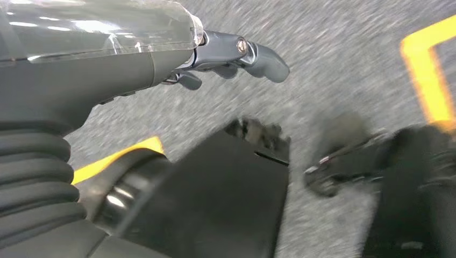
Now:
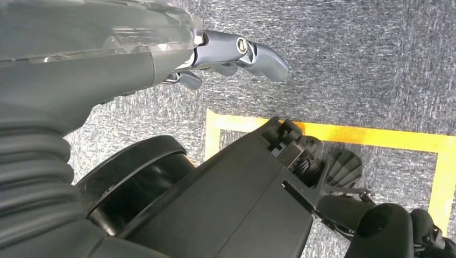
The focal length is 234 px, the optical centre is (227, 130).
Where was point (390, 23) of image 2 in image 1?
out of view
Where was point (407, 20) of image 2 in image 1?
out of view
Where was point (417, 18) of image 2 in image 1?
out of view
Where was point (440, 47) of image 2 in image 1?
out of view
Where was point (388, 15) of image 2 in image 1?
out of view
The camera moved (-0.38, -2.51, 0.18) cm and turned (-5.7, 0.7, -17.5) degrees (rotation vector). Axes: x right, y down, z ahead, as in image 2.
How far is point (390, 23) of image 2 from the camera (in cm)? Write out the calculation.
Same point in image 1: out of view, so can't triangulate
Depth by eye ≈ 23.5 cm
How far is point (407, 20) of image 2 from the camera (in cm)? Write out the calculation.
Same point in image 1: out of view, so can't triangulate
Depth by eye ≈ 23.0 cm
